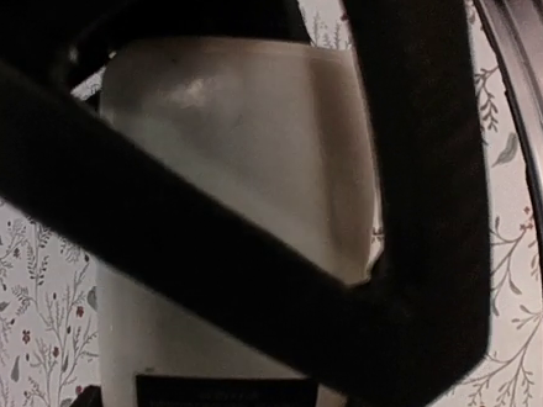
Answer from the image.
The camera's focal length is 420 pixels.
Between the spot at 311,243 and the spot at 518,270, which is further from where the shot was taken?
spot at 518,270

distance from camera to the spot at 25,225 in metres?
0.446

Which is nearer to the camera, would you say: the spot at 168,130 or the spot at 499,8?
spot at 168,130

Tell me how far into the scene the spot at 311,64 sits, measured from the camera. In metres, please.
0.070

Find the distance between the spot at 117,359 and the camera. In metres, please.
0.076

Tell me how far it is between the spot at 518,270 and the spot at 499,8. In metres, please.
0.189

